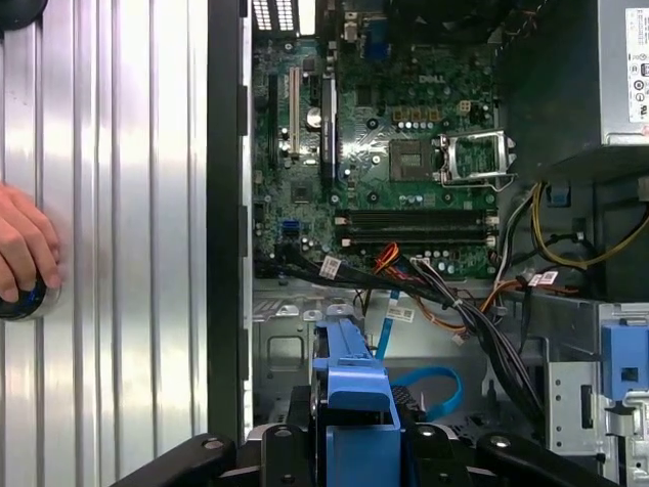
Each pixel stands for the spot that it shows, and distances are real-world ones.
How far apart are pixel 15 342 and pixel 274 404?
27.8cm

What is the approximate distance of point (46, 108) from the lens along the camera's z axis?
42.7 centimetres

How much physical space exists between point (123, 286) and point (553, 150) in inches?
16.79

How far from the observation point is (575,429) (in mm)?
264

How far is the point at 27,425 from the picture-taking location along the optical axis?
1.350ft

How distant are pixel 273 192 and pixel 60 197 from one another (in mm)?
228

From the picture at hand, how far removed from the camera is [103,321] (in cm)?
42.1

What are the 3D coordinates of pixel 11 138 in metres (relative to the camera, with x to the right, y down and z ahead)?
(-0.331, -0.111, 0.424)

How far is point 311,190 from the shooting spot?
16.18 inches

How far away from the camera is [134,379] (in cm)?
41.9

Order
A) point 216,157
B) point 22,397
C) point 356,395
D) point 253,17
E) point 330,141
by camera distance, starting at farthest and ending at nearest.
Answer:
point 22,397, point 253,17, point 330,141, point 216,157, point 356,395

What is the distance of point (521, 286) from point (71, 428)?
18.66 inches

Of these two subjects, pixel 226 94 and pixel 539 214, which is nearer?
pixel 226 94

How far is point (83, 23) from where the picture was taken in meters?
0.431

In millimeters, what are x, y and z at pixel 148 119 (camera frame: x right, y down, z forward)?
(-186, -132, 428)

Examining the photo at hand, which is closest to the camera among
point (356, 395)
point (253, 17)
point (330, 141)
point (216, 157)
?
point (356, 395)

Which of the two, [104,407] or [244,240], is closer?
[244,240]

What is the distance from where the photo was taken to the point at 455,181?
0.414 meters

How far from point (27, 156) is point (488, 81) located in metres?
0.491

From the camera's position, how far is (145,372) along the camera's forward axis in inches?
16.53

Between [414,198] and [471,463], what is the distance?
12.69 inches

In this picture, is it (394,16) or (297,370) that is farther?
(297,370)

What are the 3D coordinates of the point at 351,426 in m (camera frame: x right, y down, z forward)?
(0.008, 0.052, 0.115)
